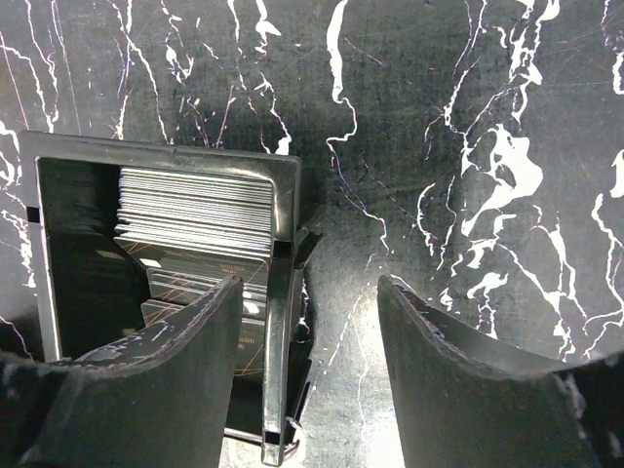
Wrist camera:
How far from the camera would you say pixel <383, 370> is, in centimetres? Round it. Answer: 24 centimetres
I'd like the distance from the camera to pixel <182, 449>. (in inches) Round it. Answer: 3 inches
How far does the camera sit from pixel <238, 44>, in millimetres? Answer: 205 millimetres
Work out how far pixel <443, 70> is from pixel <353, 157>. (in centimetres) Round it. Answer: 6 centimetres
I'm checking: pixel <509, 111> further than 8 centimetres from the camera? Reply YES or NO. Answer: YES
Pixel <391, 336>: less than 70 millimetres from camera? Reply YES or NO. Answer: NO
